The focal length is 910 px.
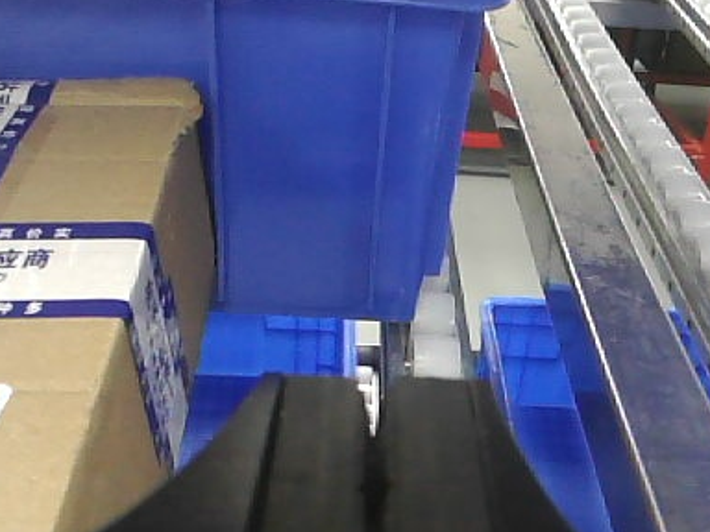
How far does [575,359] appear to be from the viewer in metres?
0.419

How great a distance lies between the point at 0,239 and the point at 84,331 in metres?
0.057

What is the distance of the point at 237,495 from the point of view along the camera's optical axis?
0.291ft

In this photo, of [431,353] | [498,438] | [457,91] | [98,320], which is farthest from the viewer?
[431,353]

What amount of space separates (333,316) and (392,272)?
0.126 ft

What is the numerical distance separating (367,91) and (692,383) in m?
0.173

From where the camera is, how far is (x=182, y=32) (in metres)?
0.309

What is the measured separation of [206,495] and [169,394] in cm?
25.5

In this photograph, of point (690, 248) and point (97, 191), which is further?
point (690, 248)

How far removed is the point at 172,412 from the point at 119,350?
91mm

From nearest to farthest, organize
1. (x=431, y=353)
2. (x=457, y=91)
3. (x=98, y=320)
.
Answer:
(x=98, y=320), (x=457, y=91), (x=431, y=353)

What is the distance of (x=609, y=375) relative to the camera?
37.4 centimetres

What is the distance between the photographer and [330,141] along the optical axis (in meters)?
0.353

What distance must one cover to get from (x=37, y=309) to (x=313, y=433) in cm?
17.7

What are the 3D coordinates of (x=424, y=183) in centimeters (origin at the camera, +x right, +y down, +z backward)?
(2.9, -3.4, -38.0)

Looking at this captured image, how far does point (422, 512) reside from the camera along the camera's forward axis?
0.294 feet

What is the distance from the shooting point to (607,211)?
481mm

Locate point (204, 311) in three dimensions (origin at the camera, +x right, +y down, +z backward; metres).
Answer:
(-0.065, 0.020, -0.396)

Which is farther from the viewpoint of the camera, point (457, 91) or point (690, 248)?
point (690, 248)

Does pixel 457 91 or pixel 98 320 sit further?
pixel 457 91

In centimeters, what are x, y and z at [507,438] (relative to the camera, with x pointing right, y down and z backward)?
(1.7, 1.9, -10.3)

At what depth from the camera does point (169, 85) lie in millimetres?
313

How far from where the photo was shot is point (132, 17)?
1.008ft
